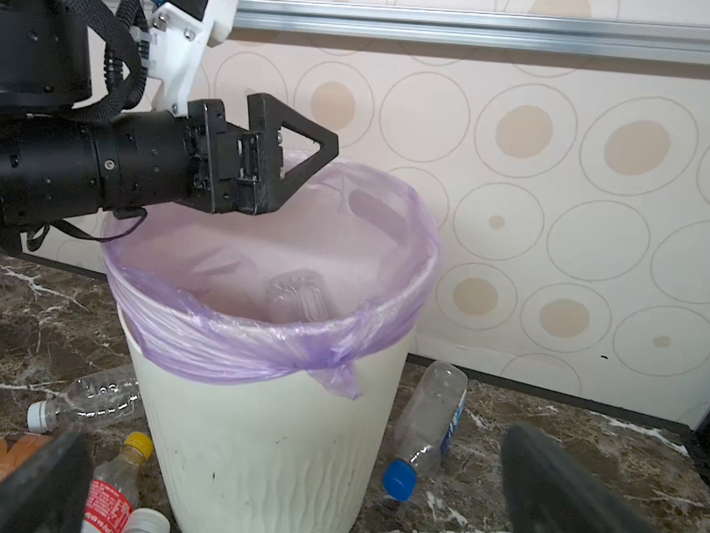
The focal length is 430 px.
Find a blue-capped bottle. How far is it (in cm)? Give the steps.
Position in the image: (429, 420)
Edges: (393, 497), (454, 366)
Span in pixels = √((454 - 393)² + (497 - 366)²) = 145 px
Real span ≈ 16.3 cm
Distance from the camera = focal length × real span / span in pixels = 430 × 16.3 / 145 = 48.3 cm
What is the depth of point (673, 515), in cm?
44.8
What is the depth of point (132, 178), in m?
0.25
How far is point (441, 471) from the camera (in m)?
0.48
